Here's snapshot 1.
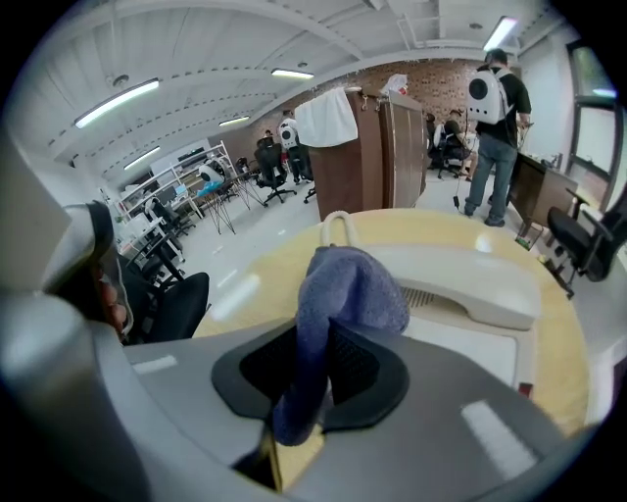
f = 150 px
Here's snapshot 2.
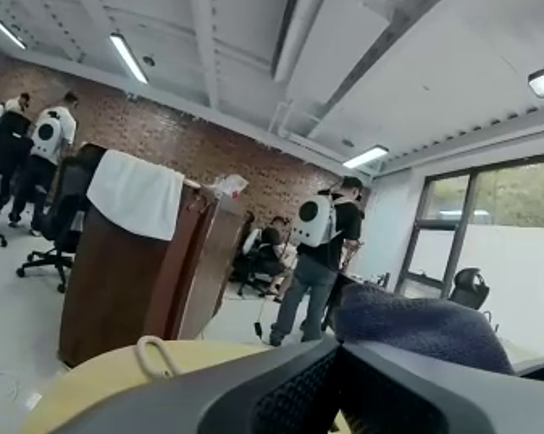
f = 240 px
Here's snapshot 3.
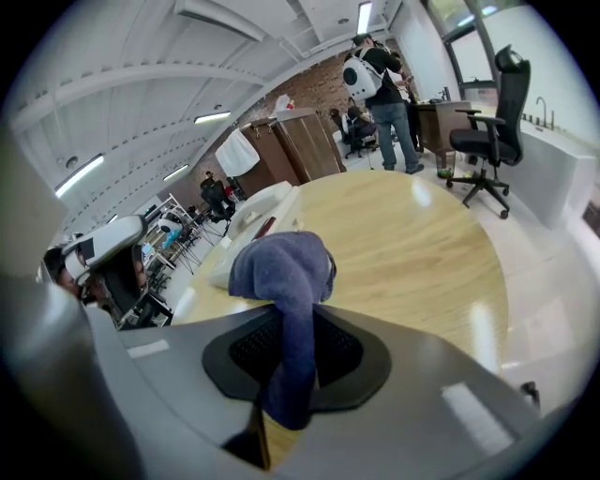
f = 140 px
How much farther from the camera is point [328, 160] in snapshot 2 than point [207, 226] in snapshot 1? 65.9 inches.
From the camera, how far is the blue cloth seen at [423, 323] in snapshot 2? 3.6 inches.
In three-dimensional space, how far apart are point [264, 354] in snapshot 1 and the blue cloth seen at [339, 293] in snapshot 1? 2.3 inches.
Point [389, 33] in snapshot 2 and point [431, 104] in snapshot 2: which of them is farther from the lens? Point [431, 104] in snapshot 2.
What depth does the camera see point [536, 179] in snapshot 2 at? 61.8 inches.
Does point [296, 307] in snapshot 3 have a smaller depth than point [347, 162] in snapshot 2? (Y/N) Y.
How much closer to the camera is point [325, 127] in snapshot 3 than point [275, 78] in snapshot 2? 45.9 inches.
